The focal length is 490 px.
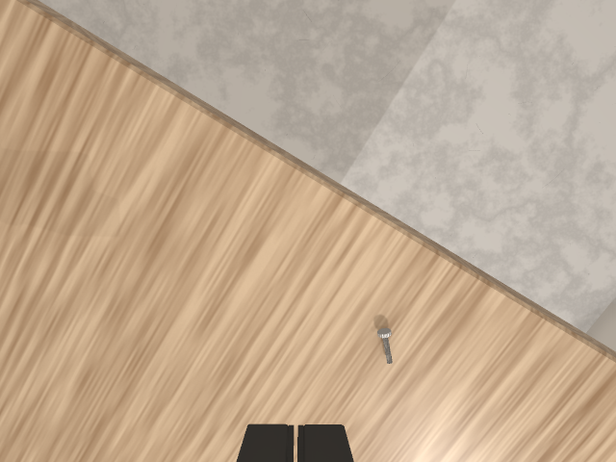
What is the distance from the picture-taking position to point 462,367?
26.5cm

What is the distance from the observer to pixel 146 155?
236mm

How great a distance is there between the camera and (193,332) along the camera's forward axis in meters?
0.259

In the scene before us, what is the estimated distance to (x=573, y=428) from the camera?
27.4 cm

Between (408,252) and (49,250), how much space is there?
18.1 centimetres

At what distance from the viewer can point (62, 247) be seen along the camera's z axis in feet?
0.812

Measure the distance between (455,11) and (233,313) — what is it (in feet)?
2.587

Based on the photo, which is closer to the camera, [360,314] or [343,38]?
[360,314]

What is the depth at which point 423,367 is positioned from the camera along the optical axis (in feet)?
0.868

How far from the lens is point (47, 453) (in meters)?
0.279

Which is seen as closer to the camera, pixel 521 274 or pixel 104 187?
pixel 104 187

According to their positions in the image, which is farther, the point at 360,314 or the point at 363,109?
the point at 363,109

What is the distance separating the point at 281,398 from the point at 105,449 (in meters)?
0.105

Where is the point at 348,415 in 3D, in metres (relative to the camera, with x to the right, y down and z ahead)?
(0.023, 0.102, 0.272)

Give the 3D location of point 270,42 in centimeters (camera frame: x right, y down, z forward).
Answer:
(-6.5, -33.1, 86.6)

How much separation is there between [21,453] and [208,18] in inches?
29.94

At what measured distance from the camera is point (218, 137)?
233mm
